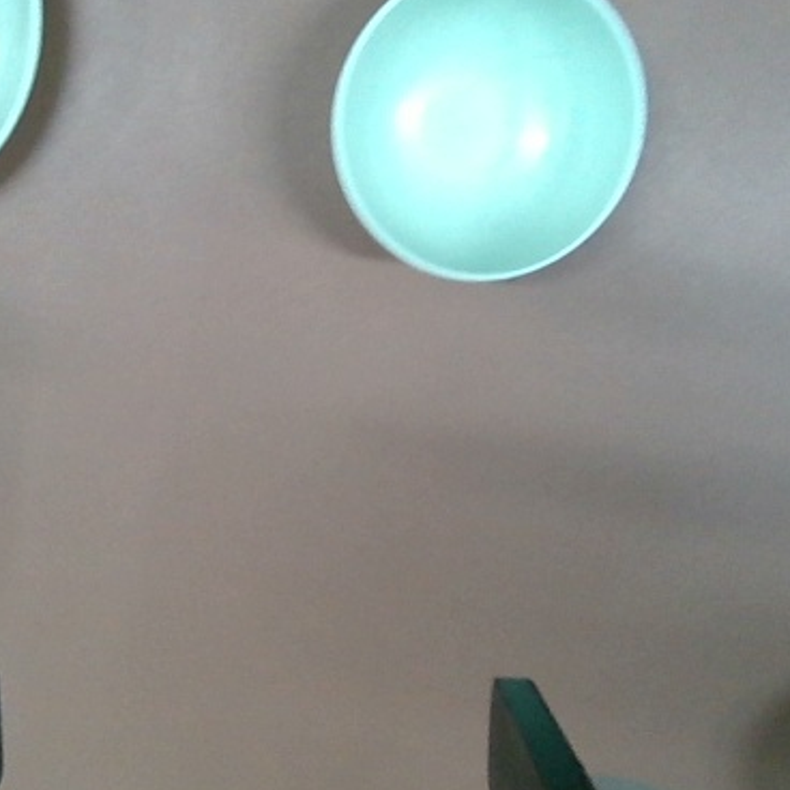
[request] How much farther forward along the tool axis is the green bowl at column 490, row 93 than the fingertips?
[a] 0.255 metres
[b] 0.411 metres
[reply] a
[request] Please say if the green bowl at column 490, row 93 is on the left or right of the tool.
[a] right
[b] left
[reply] a
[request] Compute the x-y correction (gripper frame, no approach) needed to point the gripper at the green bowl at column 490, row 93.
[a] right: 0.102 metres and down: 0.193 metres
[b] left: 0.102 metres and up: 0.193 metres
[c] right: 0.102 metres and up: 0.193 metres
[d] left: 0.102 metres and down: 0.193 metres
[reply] c
